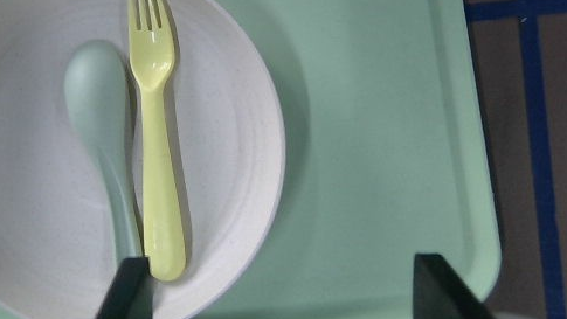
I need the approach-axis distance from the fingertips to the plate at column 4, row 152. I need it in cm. 15.0 centimeters
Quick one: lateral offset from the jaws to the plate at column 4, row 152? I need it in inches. Left: 5.8 inches
